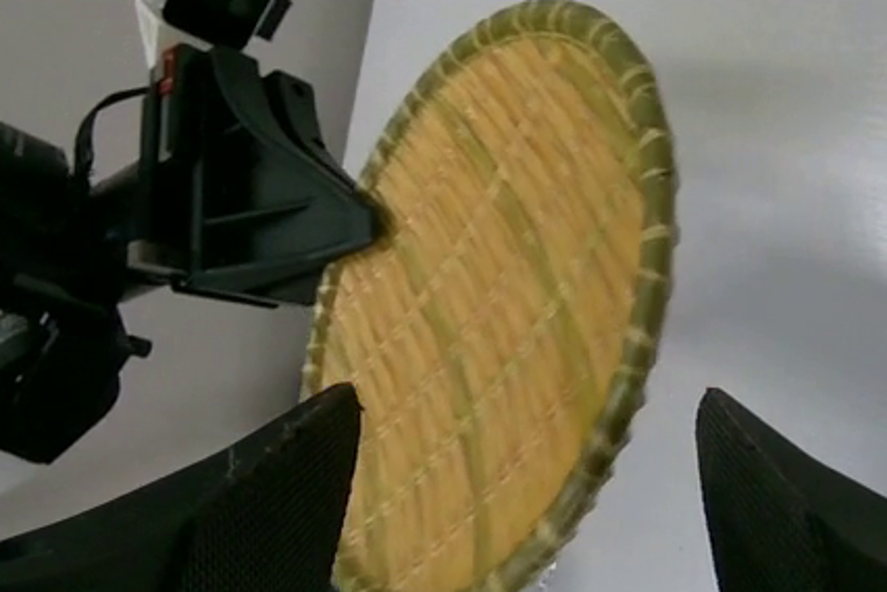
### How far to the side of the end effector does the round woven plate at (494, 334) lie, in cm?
Left 1.2 centimeters

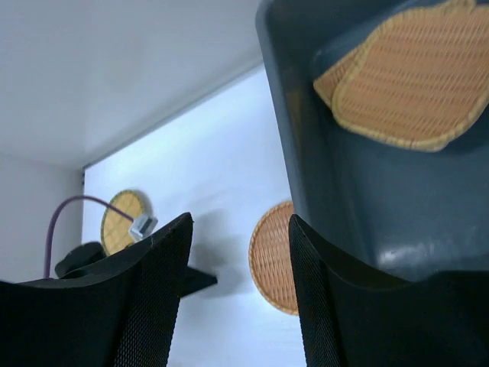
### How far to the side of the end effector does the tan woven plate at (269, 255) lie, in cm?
Right 3.5 centimeters

